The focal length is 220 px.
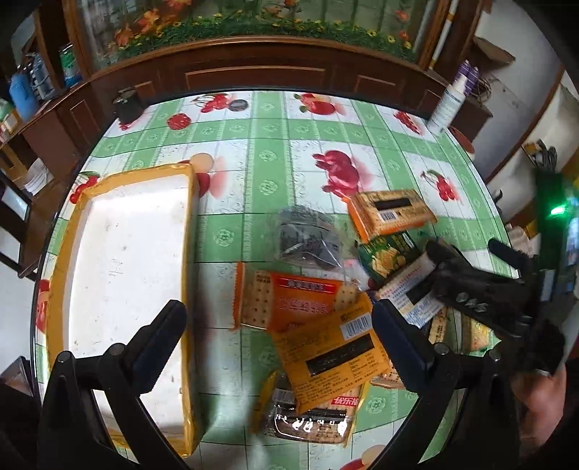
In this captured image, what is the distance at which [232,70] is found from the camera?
2.582 feet

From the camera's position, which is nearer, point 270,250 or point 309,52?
point 270,250

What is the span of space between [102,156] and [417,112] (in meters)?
0.675

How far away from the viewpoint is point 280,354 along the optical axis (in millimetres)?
148

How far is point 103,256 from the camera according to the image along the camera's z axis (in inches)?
8.03

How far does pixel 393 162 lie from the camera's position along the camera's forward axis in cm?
30.5

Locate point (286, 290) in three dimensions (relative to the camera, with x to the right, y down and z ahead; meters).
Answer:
(0.007, 0.046, 0.188)

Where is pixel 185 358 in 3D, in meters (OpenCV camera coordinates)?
(-0.069, 0.090, 0.137)

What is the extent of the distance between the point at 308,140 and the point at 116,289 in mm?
318

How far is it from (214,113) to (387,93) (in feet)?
3.514

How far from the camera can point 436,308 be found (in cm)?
15.2

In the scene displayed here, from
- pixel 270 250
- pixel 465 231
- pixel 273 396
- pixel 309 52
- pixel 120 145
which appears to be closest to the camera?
pixel 273 396

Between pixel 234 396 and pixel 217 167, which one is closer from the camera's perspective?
pixel 234 396

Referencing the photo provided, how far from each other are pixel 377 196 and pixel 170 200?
0.246 metres

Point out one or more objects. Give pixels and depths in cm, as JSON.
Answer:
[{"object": "orange packet", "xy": [337, 358], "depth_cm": 14.8}, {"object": "dark cup", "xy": [127, 105], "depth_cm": 28.9}, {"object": "wooden cabinet", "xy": [253, 72], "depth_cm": 81.3}, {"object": "green fruit-print tablecloth", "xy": [253, 152], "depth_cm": 28.7}]

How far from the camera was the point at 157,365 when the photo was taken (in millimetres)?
69

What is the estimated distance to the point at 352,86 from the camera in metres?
0.898

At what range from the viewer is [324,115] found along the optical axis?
1.121 ft
